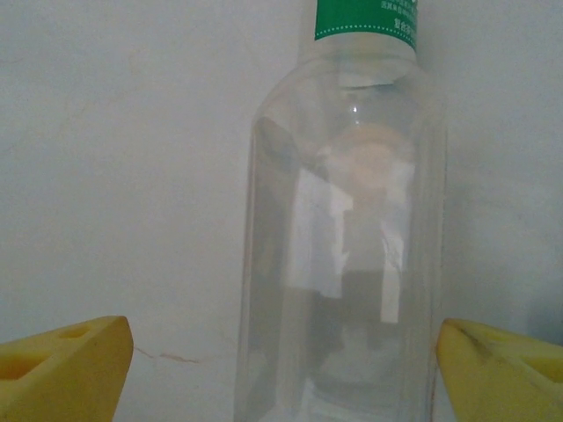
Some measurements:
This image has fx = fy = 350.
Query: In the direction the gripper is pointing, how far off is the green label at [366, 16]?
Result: 2.0 in
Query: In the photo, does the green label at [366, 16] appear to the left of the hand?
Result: no
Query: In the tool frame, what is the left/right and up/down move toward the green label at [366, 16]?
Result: 1.0 in to the right, 3.1 in up
